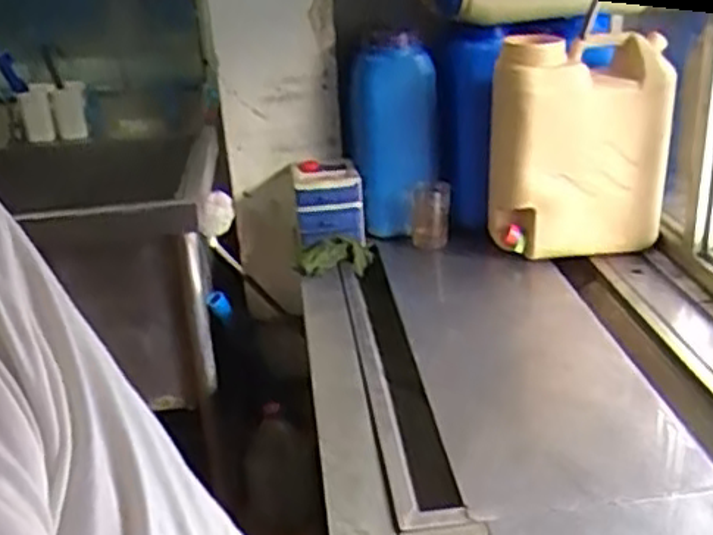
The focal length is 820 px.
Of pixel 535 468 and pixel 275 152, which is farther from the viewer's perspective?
pixel 275 152

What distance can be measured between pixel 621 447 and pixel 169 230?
760 mm

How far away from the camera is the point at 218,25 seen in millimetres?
1661

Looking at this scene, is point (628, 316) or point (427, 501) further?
point (628, 316)

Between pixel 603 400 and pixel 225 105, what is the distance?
99.3 cm

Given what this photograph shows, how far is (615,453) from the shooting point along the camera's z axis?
1.06 metres

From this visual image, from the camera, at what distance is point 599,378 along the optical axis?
120.9 centimetres

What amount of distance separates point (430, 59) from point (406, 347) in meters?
0.62

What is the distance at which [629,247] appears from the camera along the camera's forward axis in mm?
1665

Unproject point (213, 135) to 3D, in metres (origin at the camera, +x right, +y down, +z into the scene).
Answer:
(-0.290, -0.268, 1.682)

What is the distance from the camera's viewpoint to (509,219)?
1.51m

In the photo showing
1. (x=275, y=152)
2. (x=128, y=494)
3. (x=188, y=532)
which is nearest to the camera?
(x=128, y=494)

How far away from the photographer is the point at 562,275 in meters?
1.44

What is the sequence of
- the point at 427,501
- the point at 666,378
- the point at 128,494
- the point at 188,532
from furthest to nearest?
the point at 666,378 → the point at 427,501 → the point at 188,532 → the point at 128,494

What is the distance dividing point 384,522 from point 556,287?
0.62 meters

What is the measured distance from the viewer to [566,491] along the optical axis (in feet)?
3.33

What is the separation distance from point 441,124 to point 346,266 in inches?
12.87

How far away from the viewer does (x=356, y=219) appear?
1660 millimetres

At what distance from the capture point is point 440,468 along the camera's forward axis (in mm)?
1035

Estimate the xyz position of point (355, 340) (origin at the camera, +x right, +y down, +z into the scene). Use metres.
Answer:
(-0.002, 0.121, 1.374)

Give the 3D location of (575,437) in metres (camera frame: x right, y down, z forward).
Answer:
(0.306, 0.237, 1.139)

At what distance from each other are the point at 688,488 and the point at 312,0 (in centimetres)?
113.7

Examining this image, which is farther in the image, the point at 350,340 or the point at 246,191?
the point at 246,191
